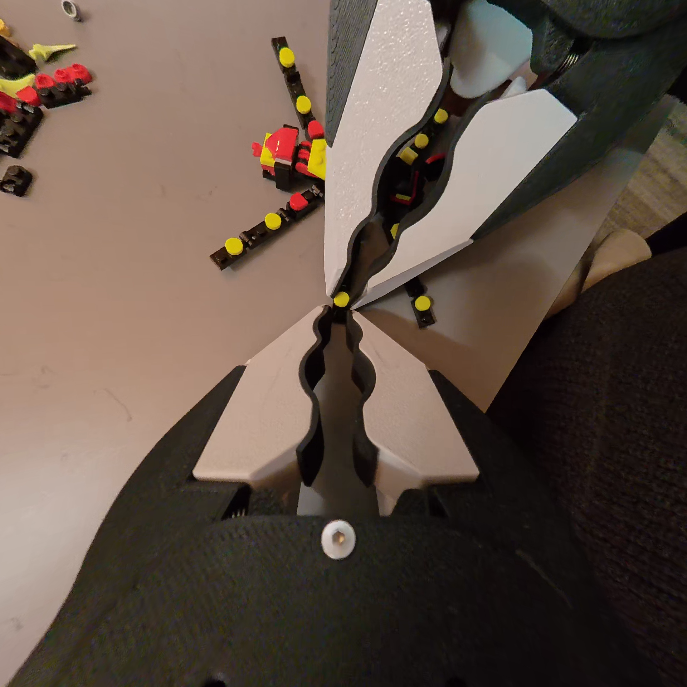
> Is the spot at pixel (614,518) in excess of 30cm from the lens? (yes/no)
No
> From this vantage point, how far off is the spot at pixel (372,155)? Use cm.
Roughly 9.8cm
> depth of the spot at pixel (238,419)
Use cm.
Roughly 7.8cm
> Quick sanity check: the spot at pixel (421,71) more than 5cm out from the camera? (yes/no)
Yes
